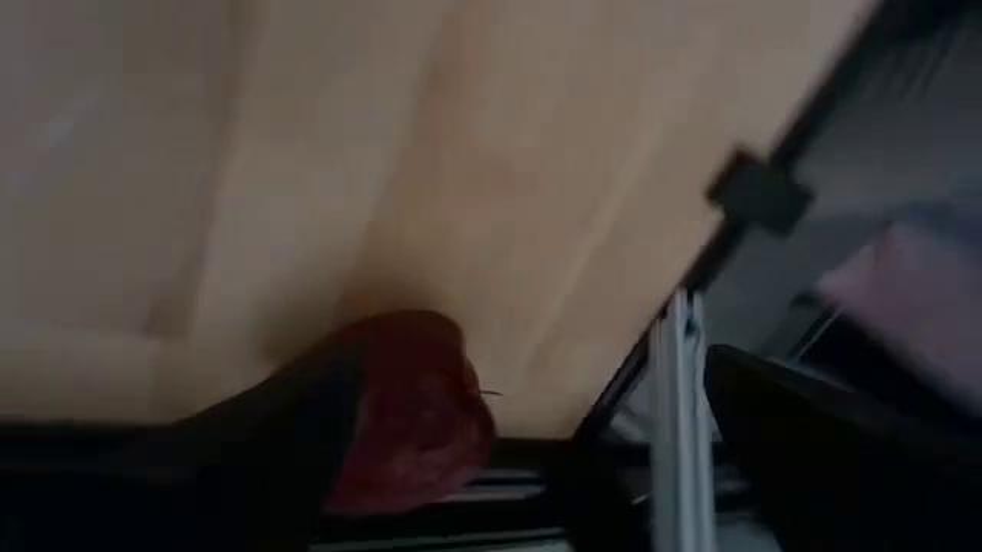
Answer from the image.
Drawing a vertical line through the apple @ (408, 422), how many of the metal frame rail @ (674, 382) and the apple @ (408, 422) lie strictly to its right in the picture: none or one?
one

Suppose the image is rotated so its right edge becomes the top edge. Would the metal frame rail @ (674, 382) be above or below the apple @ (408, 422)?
above

